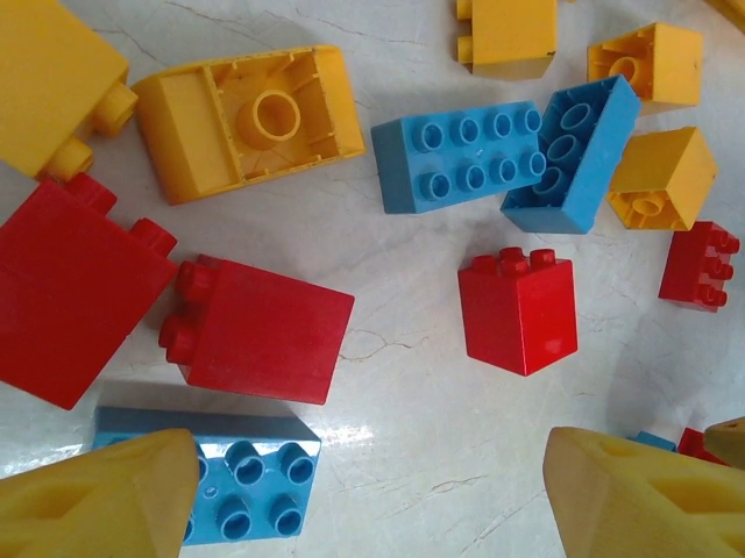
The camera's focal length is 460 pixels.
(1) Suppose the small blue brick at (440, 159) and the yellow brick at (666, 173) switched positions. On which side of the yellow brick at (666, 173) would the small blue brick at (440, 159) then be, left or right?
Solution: right
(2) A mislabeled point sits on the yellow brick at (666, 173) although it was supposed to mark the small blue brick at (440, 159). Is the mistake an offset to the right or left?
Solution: right
